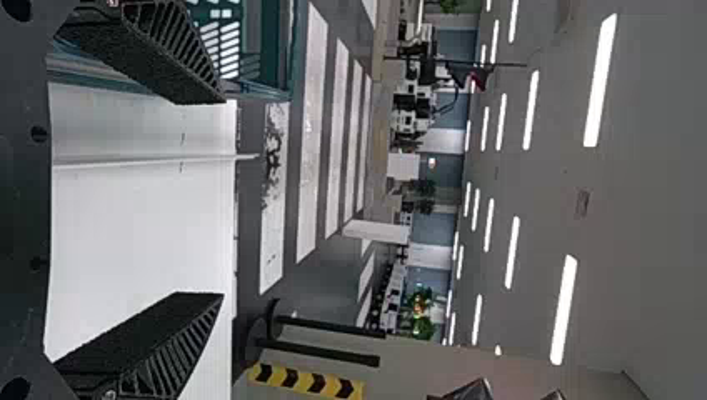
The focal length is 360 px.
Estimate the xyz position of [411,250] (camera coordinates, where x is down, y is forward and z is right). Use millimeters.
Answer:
(2156, 14849, 2347)

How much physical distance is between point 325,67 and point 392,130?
5853 mm

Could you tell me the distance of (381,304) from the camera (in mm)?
9706

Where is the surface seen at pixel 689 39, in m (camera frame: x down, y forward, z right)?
(-1.066, 2.403, 2.242)

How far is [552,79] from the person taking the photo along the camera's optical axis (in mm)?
5076

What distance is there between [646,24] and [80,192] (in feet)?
12.876

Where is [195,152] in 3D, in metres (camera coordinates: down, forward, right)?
(-0.067, 0.528, -0.231)

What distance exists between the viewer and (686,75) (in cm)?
239.0

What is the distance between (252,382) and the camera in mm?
2457

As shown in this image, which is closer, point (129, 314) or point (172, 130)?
point (129, 314)

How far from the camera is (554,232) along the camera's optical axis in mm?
4430

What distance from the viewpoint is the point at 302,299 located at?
11.649 feet

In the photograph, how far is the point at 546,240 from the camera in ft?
15.304

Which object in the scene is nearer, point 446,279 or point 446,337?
point 446,337

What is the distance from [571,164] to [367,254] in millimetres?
4474

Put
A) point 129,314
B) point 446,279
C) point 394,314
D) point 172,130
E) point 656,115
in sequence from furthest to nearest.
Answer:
point 446,279 > point 394,314 > point 656,115 > point 172,130 > point 129,314

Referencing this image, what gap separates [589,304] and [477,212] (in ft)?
23.147

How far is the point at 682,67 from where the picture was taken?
2.423 metres

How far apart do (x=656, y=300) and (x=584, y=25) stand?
324.0cm

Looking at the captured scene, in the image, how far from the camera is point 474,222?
10.505 m

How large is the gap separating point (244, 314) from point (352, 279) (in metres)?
4.045

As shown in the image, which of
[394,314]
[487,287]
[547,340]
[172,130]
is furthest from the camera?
[394,314]

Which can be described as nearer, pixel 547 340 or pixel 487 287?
pixel 547 340
